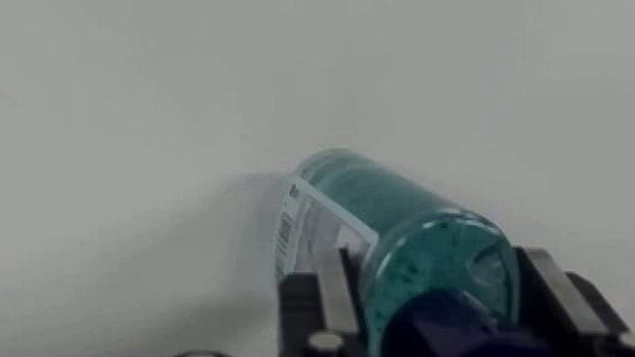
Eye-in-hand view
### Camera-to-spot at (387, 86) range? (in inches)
9.9 inches

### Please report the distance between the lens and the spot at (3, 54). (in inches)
8.9 inches

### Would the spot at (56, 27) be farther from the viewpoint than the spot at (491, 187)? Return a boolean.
false

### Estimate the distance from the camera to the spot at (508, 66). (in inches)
10.2 inches

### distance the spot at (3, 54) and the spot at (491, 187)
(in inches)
6.0 inches

